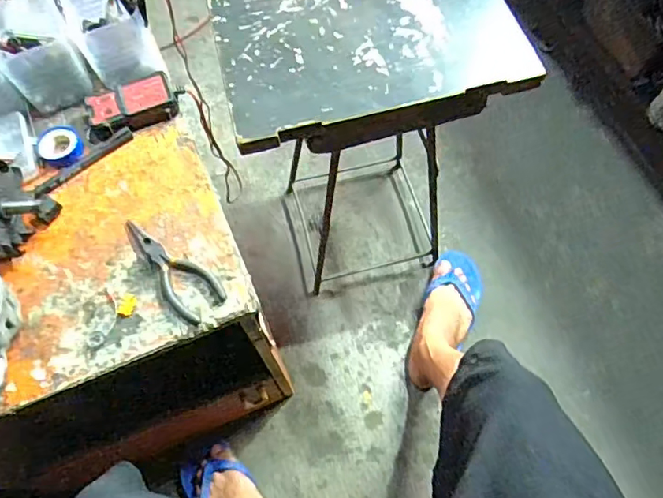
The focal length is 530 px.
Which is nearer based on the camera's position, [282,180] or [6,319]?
[6,319]

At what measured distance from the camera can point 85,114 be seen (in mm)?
669

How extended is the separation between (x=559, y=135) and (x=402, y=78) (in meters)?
0.800

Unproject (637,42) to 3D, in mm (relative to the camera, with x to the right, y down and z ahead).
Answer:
(677, -457, 1185)

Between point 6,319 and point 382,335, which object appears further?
point 382,335

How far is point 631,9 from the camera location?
46.43 inches

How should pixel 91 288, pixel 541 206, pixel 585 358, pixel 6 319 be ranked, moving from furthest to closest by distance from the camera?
pixel 541 206, pixel 585 358, pixel 91 288, pixel 6 319

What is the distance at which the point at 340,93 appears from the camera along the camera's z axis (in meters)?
0.656

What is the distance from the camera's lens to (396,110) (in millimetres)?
659

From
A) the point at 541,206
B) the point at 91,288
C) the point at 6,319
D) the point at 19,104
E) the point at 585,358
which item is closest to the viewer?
the point at 6,319

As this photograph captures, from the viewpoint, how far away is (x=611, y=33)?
1.245 m

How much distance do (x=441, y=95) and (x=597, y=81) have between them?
0.850 meters

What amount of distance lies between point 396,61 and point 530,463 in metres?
0.484

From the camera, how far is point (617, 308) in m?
1.100

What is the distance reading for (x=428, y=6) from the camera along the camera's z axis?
0.723 metres

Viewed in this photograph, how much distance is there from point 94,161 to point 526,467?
1.926 ft

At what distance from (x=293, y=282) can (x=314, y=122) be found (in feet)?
1.794

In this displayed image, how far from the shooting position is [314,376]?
1.031 m

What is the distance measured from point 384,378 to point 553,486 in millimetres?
604

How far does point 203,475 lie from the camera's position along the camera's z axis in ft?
3.052

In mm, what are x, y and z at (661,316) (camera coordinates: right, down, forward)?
(674, 137, 1094)

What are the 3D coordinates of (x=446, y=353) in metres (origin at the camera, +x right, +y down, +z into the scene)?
(0.194, 0.177, 0.902)

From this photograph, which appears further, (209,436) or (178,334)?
(209,436)
